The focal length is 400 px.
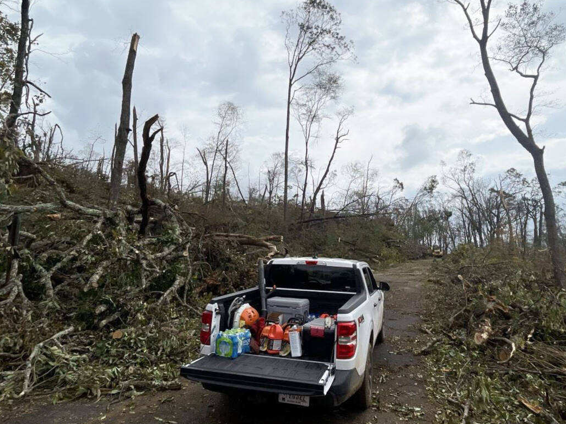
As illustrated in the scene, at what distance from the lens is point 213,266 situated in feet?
33.0

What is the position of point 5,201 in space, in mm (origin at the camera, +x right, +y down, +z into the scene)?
(-4742, -163, 7497)

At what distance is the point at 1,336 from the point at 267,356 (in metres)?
3.38

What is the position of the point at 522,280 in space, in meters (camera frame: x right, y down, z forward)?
(5.95, 1.70, 9.46)

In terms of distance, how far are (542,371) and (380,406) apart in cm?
221

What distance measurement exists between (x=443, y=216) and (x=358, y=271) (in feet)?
110

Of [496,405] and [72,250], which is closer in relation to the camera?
[496,405]

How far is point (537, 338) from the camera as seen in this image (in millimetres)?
6104

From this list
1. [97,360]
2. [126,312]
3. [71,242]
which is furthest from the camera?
[71,242]

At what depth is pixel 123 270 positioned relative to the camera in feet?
24.0

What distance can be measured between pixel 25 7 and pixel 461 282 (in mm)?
14213

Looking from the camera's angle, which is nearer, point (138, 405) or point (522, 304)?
point (138, 405)

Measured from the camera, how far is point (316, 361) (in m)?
3.74

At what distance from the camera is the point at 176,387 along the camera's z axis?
15.8 ft

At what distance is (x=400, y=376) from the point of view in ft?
16.9

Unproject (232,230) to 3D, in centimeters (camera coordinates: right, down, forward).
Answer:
(-173, 70, 1474)

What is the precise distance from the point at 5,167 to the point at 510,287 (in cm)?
962

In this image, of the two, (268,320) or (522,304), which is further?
(522,304)

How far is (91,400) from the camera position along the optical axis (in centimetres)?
455

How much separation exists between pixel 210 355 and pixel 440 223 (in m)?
34.4

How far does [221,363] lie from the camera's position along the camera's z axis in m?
3.72

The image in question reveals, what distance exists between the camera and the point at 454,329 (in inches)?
285

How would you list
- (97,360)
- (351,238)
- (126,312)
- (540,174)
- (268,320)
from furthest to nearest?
(351,238) → (540,174) → (126,312) → (97,360) → (268,320)
